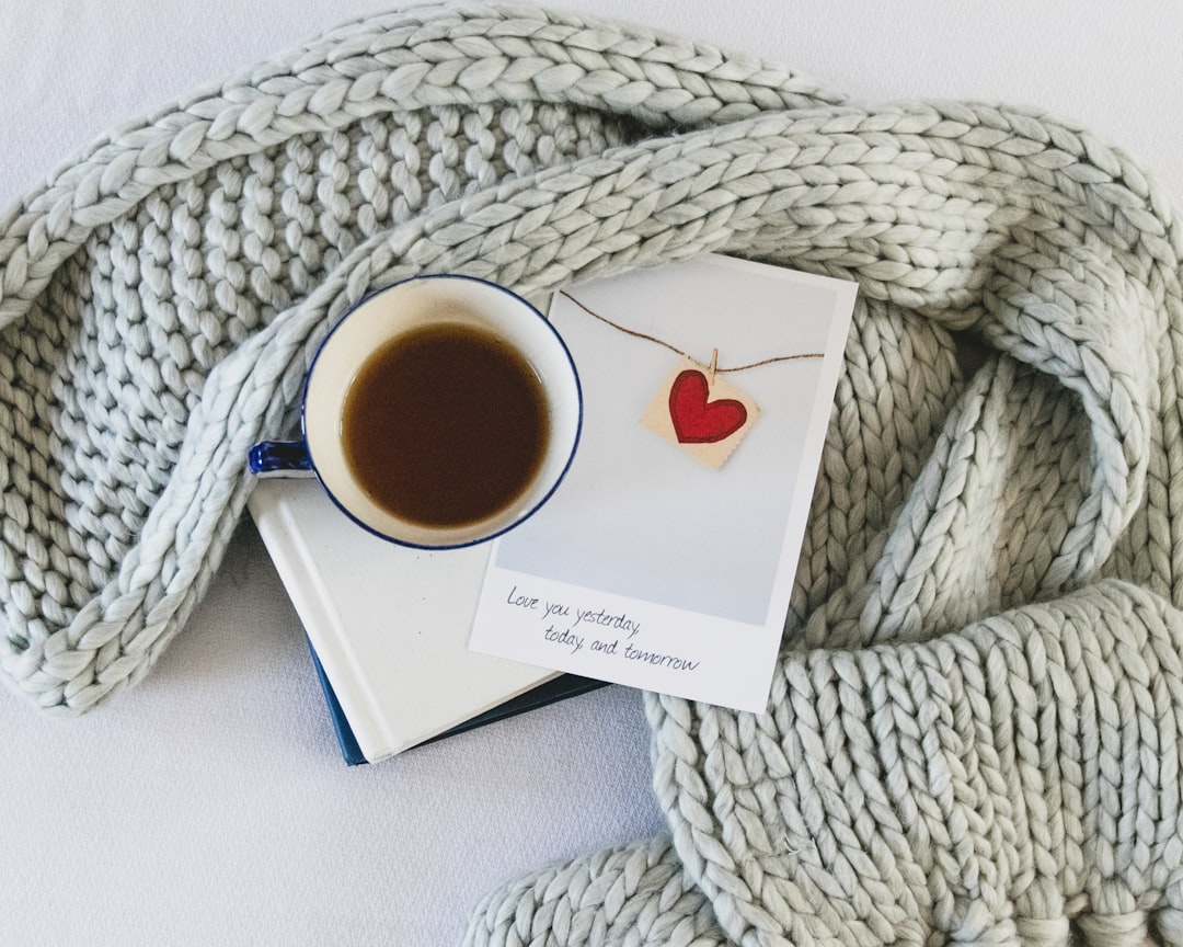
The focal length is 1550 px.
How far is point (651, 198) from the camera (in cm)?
53.6
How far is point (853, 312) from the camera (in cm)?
55.8
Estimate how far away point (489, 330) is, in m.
0.515
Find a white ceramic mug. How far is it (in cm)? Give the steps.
Pixel: (385, 331)
Edge pixels: (250, 467), (564, 349)
Span in pixels = sqrt((564 - 250)**2 + (467 - 349)**2) = 335 px
Physical span ~ 11.0 cm
Distance = focal length * physical span / span in pixels = 1550 * 11.0 / 335 = 50.9 cm
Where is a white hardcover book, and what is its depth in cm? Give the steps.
Pixel: (386, 620)
Edge pixels: (257, 483), (473, 715)
Span in pixels = sqrt((473 - 257)**2 + (715 - 483)**2) = 317 px
Physical span ~ 11.0 cm
Distance = focal length * physical span / span in pixels = 1550 * 11.0 / 317 = 53.8 cm
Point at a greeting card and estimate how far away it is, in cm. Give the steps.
Pixel: (676, 483)
Edge pixels: (605, 679), (754, 263)
Span in pixels = sqrt((754 - 605)**2 + (679 - 263)**2) = 442 px
Physical span ~ 15.7 cm
Distance = focal length * physical span / span in pixels = 1550 * 15.7 / 442 = 55.1 cm
